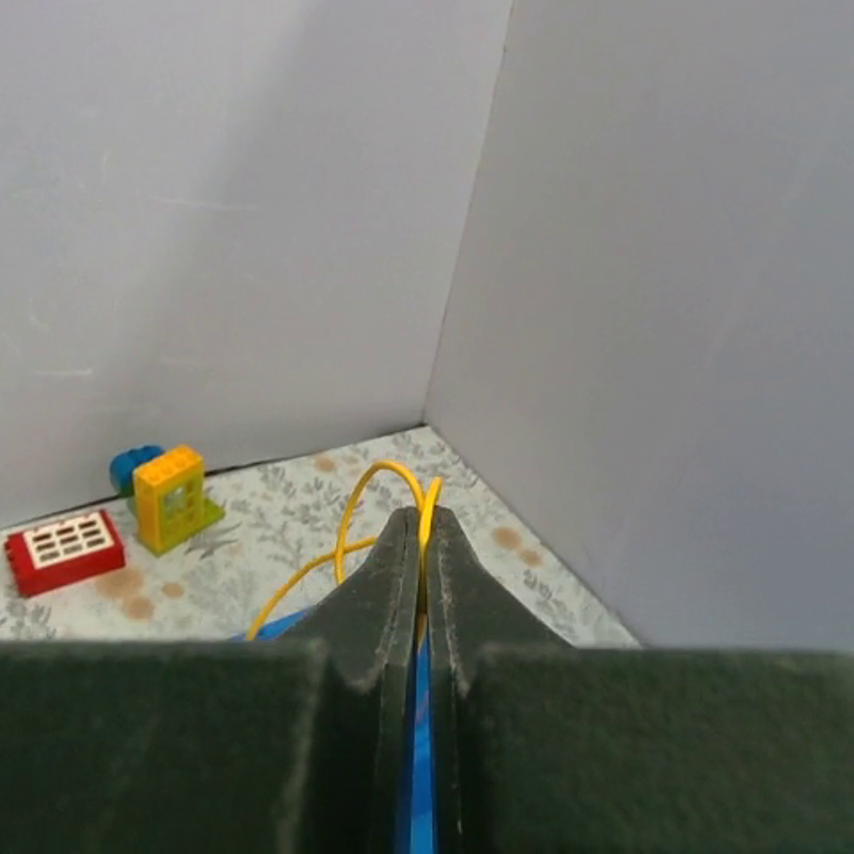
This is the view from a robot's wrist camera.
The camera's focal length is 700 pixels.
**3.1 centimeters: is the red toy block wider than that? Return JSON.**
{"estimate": true}

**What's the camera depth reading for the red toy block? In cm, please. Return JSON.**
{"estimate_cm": 69.0}

